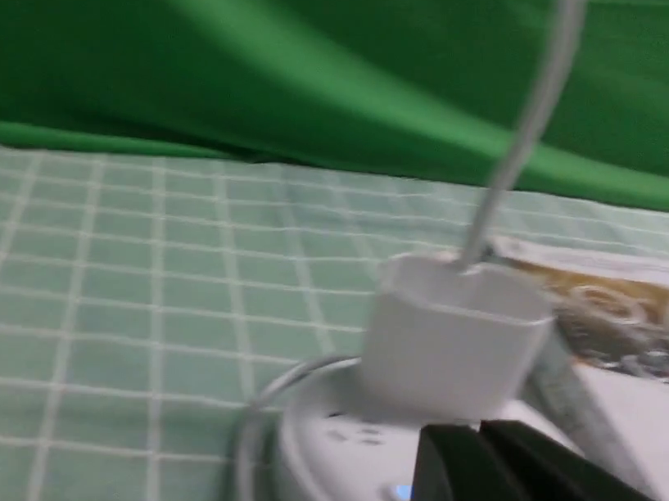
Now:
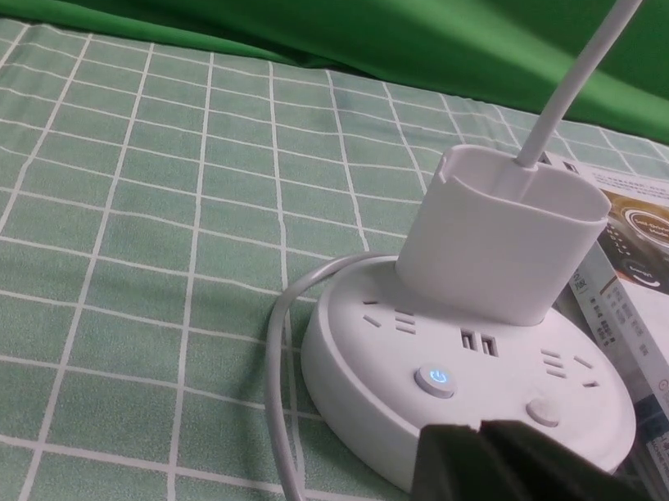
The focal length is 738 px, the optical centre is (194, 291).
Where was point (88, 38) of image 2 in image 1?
[39, 155]
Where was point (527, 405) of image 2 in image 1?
out of view
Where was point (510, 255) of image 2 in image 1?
[464, 356]
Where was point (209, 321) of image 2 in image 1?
[176, 444]
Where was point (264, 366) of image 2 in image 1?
[236, 488]
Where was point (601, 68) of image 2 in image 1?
[536, 140]
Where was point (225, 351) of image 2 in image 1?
[196, 475]
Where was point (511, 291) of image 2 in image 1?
[470, 389]
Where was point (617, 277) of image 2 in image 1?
[573, 363]
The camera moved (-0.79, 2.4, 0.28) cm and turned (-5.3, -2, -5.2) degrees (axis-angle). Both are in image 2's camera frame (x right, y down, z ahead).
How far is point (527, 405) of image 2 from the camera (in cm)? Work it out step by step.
Same point in image 1: out of view, so can't triangulate
Estimated depth ≈ 28.3 cm
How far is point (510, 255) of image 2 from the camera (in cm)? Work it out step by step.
Same point in image 1: (464, 356)
Lens distortion: small
With the camera's turn undone = (464, 356) rotated by (5.3, 2, 5.2) degrees = (488, 314)
Parallax in y = 314 - 255 = 59 px
Pixels from centre = 314 - 291 = 23 px
Depth = (focal length * move down - pixels from centre * move ahead) / parallax = (738 * 2.4 - 23 * 0.28) / 59 = (1771.2 - 6.44) / 59 = 1764.76 / 59 = 29.9 cm
